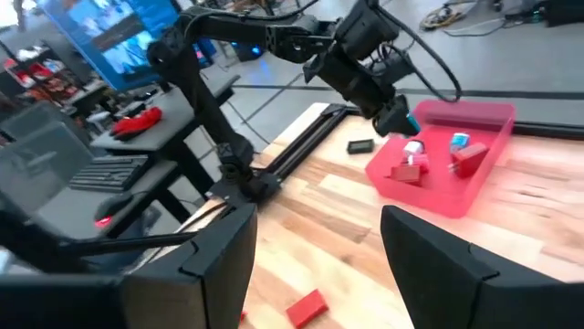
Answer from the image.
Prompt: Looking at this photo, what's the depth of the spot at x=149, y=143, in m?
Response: 1.034 meters

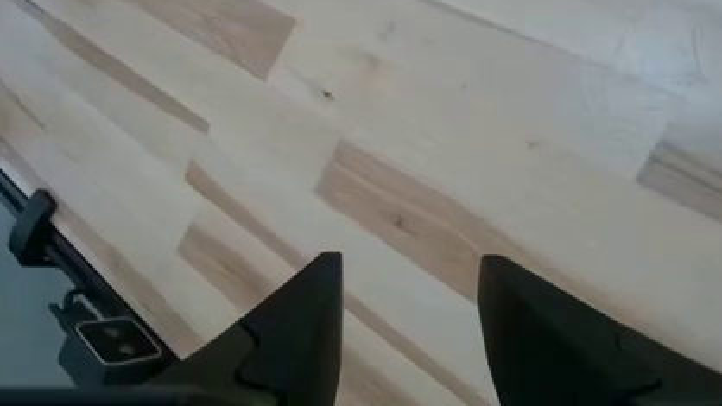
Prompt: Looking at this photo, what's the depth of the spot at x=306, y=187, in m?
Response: 0.344 meters

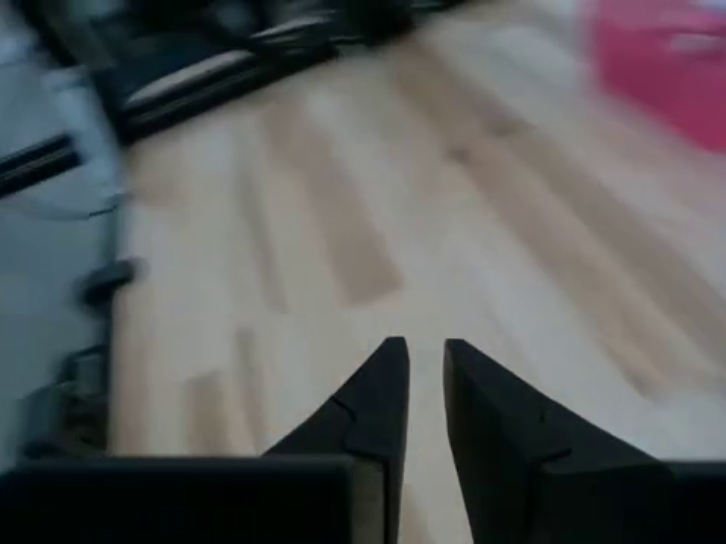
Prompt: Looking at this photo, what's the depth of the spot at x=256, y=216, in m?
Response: 0.473 meters

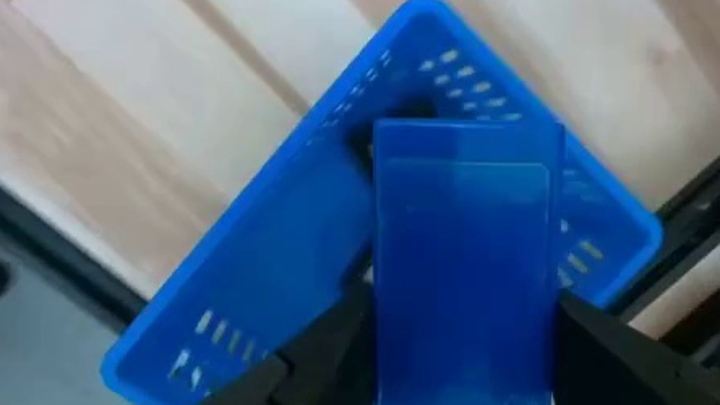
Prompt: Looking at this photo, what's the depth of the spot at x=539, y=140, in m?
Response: 0.091 meters

